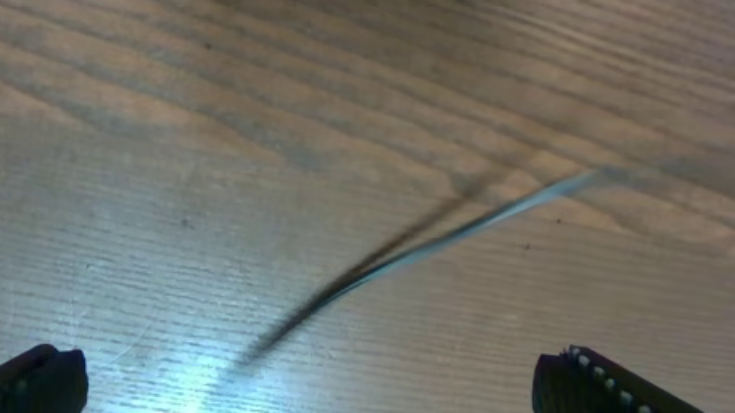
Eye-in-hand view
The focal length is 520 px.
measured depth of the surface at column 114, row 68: 21.0 cm
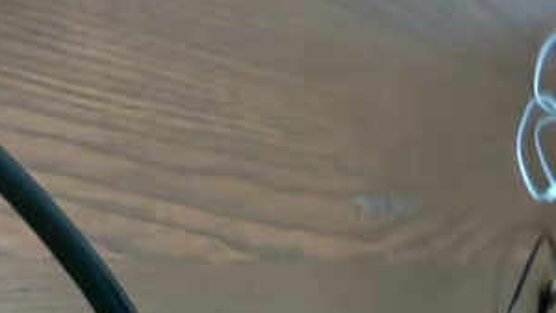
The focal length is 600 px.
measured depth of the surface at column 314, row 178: 44.7 cm
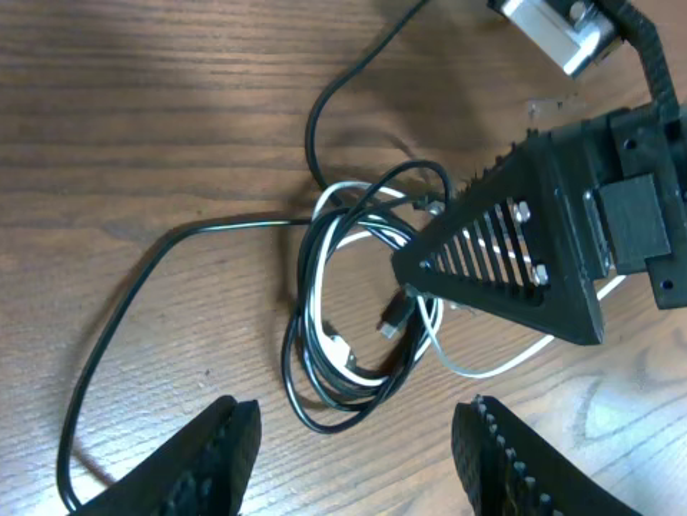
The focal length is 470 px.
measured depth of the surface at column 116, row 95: 22.2 cm
